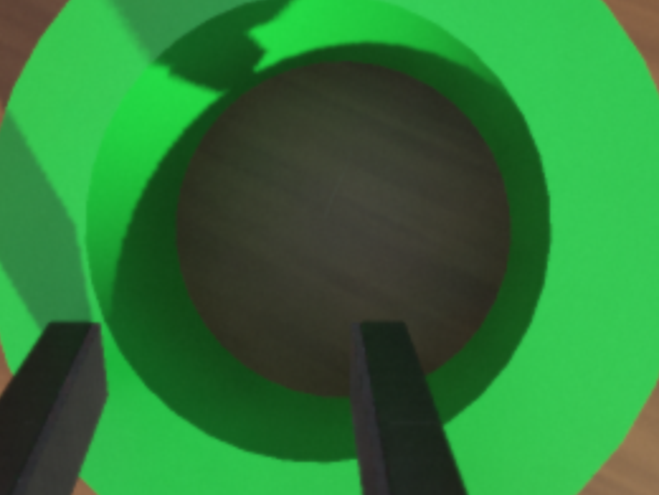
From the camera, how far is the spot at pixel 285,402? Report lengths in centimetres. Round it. About 16 centimetres.
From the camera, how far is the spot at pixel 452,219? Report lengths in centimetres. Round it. About 16 centimetres.
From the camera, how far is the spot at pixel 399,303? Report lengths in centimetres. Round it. About 16 centimetres.
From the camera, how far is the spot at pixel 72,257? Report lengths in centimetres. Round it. About 12 centimetres.
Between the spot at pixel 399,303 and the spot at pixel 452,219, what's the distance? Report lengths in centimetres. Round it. About 2 centimetres.
